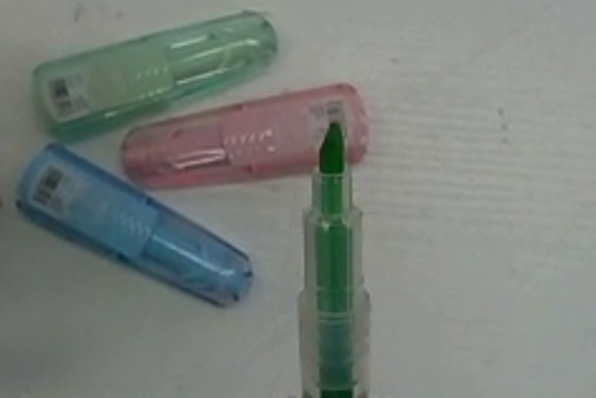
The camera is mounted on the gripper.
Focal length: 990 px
Question: Depth to the green pen @ 333,301, please. Use a full sentence.
Answer: Looking through the camera, the green pen @ 333,301 is about 12.7 cm away.

Question: How long is the pink capsule @ 255,139 in actual size? Use a full sentence.
Answer: In real life, the pink capsule @ 255,139 is about 8.4 cm long.

Question: 4 cm of clearance, enough for the pink capsule @ 255,139?
Answer: yes

Question: Measure the straight-line distance from the pink capsule @ 255,139 to the green pen @ 333,301. Use a full sentence.
Answer: A straight line from the pink capsule @ 255,139 to the green pen @ 333,301 would be 21.6 cm long.

Question: Find the depth of the pink capsule @ 255,139. Use a full sentence.
Answer: From the viewpoint of this photo, the pink capsule @ 255,139 is 33.5 cm away.

